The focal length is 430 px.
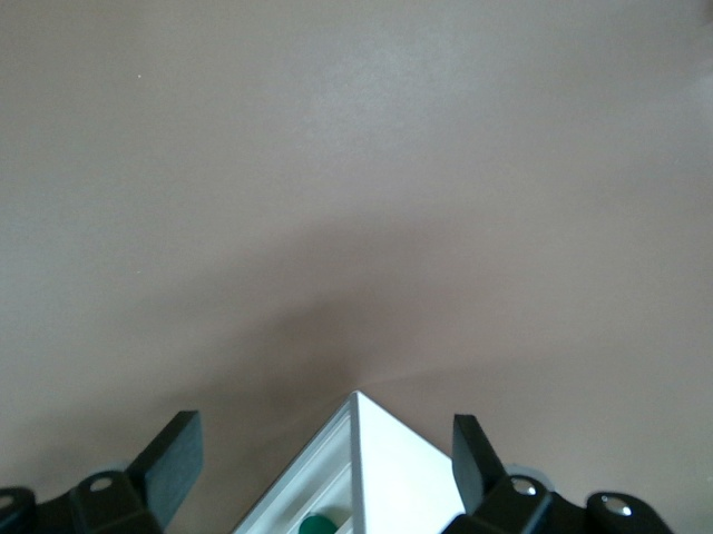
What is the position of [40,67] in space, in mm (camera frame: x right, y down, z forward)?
(-260, -164, 348)

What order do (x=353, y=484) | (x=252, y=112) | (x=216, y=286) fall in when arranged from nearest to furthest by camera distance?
(x=353, y=484), (x=252, y=112), (x=216, y=286)

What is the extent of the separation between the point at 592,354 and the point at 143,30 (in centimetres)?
49.4

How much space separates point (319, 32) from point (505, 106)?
167 mm

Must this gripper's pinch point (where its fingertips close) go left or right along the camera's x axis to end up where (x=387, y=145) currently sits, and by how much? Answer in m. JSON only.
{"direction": "right", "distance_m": 0.035}

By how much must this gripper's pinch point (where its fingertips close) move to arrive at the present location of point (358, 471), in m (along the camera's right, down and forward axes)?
(0.010, 0.083, 0.139)

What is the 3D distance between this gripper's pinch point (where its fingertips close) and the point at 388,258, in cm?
24.3

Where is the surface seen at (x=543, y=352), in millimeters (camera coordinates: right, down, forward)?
(179, 81, 418)

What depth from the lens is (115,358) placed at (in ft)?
1.341

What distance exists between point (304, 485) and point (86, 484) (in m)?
0.359

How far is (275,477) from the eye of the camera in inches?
17.38

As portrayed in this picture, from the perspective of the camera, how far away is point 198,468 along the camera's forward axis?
150 mm

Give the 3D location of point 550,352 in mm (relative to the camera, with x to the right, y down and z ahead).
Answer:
(187, 81, 418)

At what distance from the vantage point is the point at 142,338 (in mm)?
405

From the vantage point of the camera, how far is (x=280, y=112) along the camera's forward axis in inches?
14.25

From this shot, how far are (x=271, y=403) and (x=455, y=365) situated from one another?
7.23 inches

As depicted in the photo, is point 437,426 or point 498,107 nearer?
point 498,107

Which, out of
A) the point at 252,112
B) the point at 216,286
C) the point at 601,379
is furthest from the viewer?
the point at 601,379

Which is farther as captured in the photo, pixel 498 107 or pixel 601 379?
pixel 601 379

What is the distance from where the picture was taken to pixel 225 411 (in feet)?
1.390

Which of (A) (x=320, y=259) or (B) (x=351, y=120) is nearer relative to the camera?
(B) (x=351, y=120)

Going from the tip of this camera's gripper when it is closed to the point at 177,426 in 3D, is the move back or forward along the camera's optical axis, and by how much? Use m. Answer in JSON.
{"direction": "back", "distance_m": 0.029}

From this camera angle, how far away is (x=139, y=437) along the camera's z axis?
0.429m

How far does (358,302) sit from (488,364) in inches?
5.62

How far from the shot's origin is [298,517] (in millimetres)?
426

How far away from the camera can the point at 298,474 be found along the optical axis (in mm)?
426

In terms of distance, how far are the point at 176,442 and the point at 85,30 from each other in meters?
0.364
